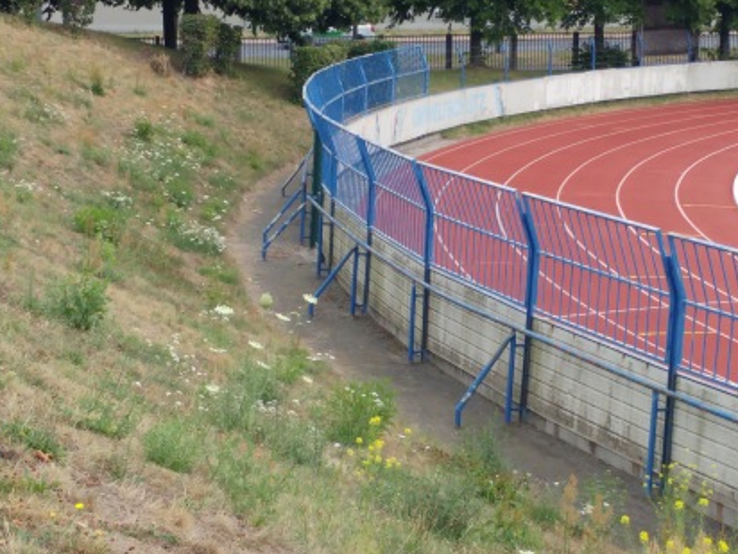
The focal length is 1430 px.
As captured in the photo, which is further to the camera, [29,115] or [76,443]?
[29,115]

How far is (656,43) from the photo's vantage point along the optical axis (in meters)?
47.8

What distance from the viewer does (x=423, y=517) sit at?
33.3ft

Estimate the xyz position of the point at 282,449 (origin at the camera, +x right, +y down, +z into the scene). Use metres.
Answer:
(-0.71, 1.41, 11.76)

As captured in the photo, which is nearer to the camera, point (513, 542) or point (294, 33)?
point (513, 542)

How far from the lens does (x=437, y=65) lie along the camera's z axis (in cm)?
4681

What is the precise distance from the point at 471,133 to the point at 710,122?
7118 millimetres

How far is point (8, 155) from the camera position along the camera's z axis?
23507 mm

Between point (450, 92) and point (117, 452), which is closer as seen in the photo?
point (117, 452)

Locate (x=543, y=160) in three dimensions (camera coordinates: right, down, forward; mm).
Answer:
(4030, -2687, 32939)

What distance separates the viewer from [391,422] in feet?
46.8

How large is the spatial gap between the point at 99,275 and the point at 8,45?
13636 millimetres

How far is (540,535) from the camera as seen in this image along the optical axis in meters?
11.1

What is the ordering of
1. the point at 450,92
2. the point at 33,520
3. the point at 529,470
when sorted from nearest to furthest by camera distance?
the point at 33,520, the point at 529,470, the point at 450,92

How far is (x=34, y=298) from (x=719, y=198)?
16.7m

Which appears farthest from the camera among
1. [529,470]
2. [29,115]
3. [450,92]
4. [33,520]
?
[450,92]

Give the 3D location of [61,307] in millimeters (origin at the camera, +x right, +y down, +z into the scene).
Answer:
(-3083, 306, 14442)

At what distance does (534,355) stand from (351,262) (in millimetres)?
6245

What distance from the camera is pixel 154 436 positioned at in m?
10.2

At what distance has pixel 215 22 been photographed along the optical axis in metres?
35.5

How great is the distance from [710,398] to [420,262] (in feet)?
18.6

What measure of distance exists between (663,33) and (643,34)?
3.37 feet

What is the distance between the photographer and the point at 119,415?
1112 cm
